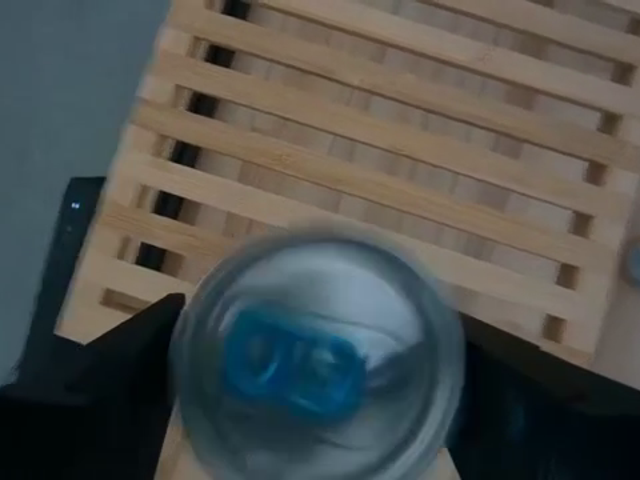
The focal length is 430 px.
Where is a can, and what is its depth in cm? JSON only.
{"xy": [318, 348], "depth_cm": 7.6}
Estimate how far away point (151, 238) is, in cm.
20.8
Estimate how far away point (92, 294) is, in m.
0.205
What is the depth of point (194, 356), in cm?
8.1
